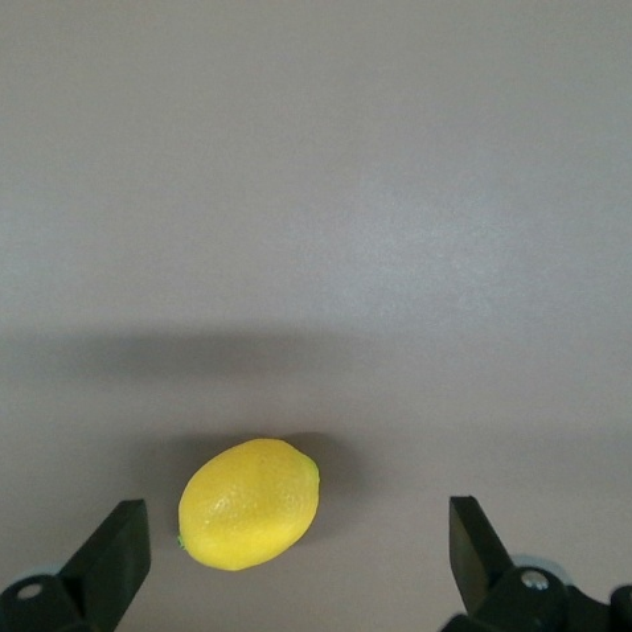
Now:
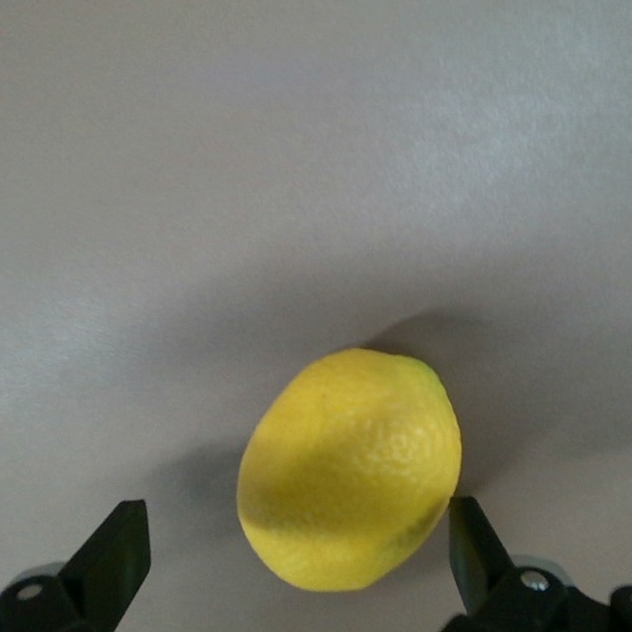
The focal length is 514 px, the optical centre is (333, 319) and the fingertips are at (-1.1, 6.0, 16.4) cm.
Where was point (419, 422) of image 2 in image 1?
[303, 493]
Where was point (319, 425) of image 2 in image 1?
[255, 476]
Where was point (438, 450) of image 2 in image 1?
[306, 510]
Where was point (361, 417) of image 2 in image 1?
[278, 481]
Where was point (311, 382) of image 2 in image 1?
[256, 451]
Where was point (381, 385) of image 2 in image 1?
[292, 467]
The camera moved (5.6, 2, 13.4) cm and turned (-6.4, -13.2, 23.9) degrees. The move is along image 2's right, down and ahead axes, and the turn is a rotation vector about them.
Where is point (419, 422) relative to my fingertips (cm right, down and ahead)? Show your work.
Match in image 1: (303, 493)
Lens distortion: small
Without the rotation = (303, 493) rotated by (6.4, 13.2, -23.9) degrees = (480, 409)
Shift in x = 480 - 419 = 61 px
Pixels from centre = 480 - 333 = 147 px
Depth = (focal length · move right - pixels from centre · move ahead) / shift = (514 · 5.6 - 147 · 13.4) / 61 = (2878.4 - 1969.8) / 61 = 908.6 / 61 = 14.9 cm
Right of the camera = (x - centre x) · depth / focal length = (419 - 333) · 14.9 / 514 = 2.5 cm
Down from the camera = (y - centre y) · depth / focal length = (422 - 319) · 14.9 / 514 = 3.0 cm
Offset = (right, down, depth) - fingertips = (2.5, 3.0, 14.9) - (-1.1, 6.0, 16.4) = (3.6, -3.0, -1.5) cm
Is that point where the fingertips would close? no
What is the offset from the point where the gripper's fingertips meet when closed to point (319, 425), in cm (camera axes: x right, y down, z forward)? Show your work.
Match in image 1: (255, 476)
Lens distortion: small
Without the rotation = (255, 476) rotated by (6.4, 13.2, -23.9) degrees = (428, 410)
Shift in x = 428 - 319 = 109 px
Pixels from centre = 428 - 333 = 95 px
Depth = (focal length · move right - pixels from centre · move ahead) / shift = (514 · 5.6 - 95 · 13.4) / 109 = (2878.4 - 1273) / 109 = 1605.4 / 109 = 14.7 cm
Right of the camera = (x - centre x) · depth / focal length = (319 - 333) · 14.7 / 514 = -0.4 cm
Down from the camera = (y - centre y) · depth / focal length = (425 - 319) · 14.7 / 514 = 3.0 cm
Offset = (right, down, depth) - fingertips = (-0.4, 3.0, 14.7) - (-1.1, 6.0, 16.4) = (0.7, -3.0, -1.7) cm
Is that point where the fingertips would close? no
